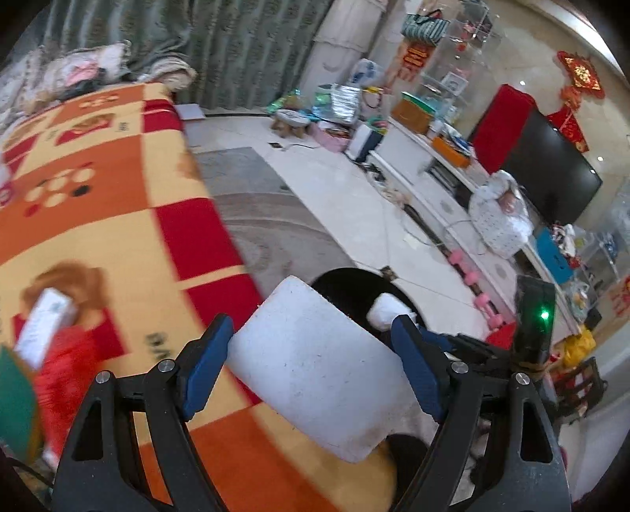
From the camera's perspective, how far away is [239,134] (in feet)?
4.88

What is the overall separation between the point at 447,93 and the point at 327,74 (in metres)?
1.04

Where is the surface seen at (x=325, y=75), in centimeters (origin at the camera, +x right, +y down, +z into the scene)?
(12.2, -160.5, 170.8)

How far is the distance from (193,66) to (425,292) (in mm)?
2190

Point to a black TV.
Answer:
(551, 173)

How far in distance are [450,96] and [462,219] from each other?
920mm

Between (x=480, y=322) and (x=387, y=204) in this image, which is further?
(x=387, y=204)

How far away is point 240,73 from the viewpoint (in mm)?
1538

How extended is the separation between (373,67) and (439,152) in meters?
0.99

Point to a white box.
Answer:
[43, 314]

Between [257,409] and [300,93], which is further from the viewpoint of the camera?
[300,93]

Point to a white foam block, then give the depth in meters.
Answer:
(315,374), 0.102 meters

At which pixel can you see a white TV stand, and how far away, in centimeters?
(413, 158), 142.0 centimeters

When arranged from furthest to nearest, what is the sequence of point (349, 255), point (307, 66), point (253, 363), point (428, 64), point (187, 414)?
point (307, 66)
point (428, 64)
point (349, 255)
point (253, 363)
point (187, 414)

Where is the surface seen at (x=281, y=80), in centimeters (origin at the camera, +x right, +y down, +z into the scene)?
(-28.4, -165.6, 183.0)

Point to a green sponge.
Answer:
(16, 397)

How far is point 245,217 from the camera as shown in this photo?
3.289ft

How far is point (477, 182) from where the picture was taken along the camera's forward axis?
44.70 inches

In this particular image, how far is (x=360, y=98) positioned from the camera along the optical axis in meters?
1.62

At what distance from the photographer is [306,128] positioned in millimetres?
1789

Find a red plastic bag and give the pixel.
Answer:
(67, 363)

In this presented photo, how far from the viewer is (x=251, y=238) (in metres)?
0.94

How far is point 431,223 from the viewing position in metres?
1.45
